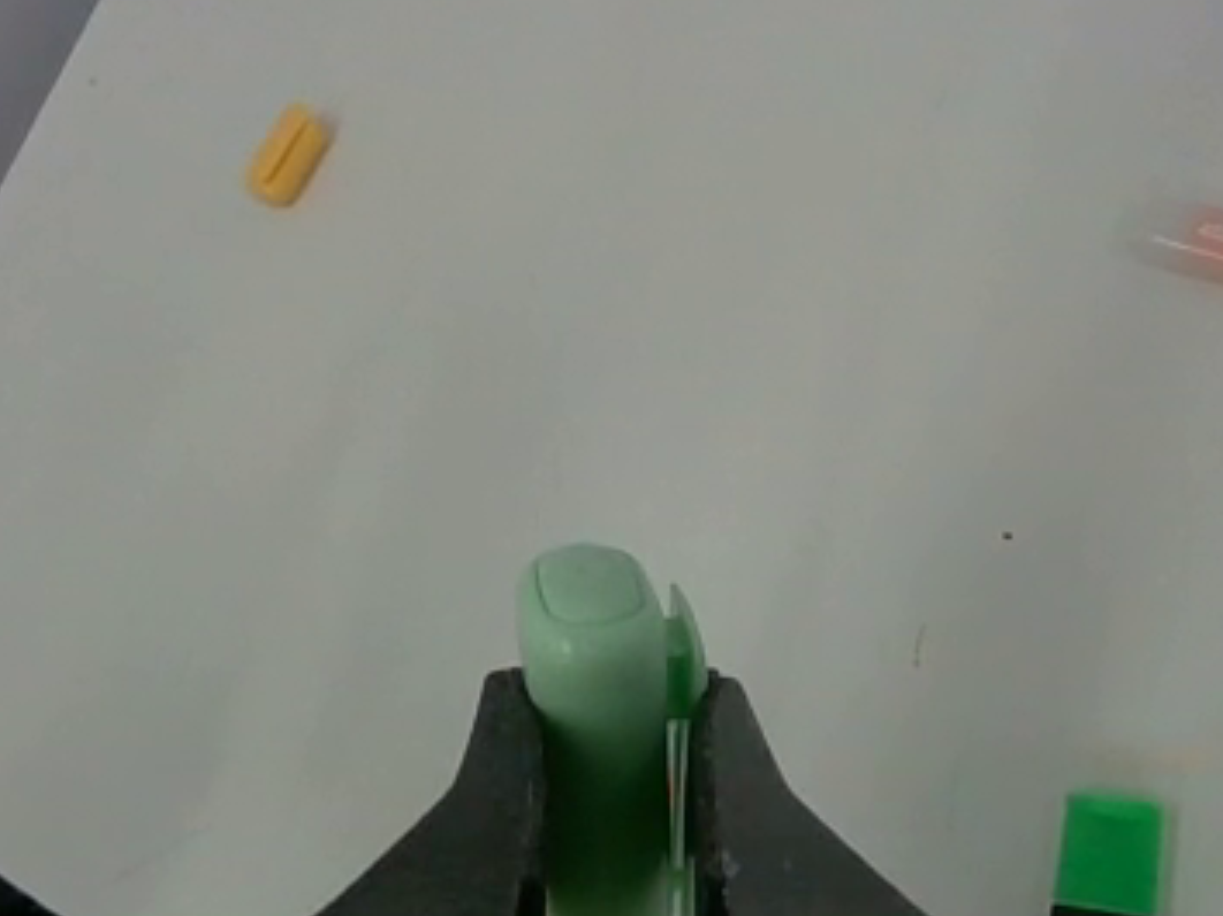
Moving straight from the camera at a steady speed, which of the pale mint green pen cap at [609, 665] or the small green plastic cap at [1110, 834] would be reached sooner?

the pale mint green pen cap

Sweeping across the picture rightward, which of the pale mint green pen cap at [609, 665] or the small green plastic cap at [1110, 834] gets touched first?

the pale mint green pen cap

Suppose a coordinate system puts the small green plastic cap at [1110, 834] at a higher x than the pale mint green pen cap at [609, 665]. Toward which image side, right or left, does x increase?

right

